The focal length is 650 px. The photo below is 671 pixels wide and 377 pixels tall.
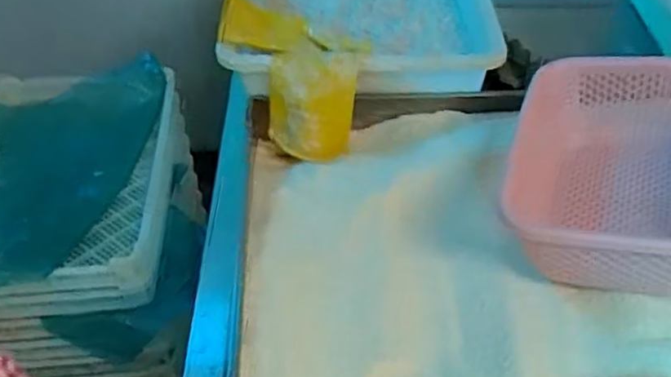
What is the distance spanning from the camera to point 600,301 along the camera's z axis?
609 millimetres

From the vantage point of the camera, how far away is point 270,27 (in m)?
0.78

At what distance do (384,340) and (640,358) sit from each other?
23.6cm

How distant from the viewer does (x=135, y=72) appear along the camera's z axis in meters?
1.17

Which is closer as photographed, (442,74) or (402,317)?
(402,317)

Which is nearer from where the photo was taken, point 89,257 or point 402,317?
point 402,317

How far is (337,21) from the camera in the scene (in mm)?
919

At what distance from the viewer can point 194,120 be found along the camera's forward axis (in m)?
1.45

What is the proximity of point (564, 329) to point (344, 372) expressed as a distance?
21.1cm

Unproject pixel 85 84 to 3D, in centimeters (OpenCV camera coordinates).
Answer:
(-42.4, -17.6, 118.2)

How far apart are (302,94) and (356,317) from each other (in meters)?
0.26

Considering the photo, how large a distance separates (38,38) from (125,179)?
2.479 ft

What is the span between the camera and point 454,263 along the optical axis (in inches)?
26.44

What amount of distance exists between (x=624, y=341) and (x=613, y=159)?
0.827 ft

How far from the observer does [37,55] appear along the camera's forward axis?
5.424 ft

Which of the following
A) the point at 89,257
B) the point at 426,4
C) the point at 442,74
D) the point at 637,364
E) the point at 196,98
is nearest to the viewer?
the point at 637,364

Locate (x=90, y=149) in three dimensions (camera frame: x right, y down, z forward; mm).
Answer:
(-402, -62, 1135)

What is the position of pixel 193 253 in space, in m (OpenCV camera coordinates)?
(-0.227, 0.106, 1.086)

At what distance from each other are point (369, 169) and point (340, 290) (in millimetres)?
159

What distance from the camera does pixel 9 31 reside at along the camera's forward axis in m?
1.64

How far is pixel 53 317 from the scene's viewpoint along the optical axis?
3.164 ft

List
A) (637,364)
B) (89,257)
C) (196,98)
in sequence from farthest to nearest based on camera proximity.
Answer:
(196,98) > (89,257) > (637,364)

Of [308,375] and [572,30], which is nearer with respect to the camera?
[308,375]
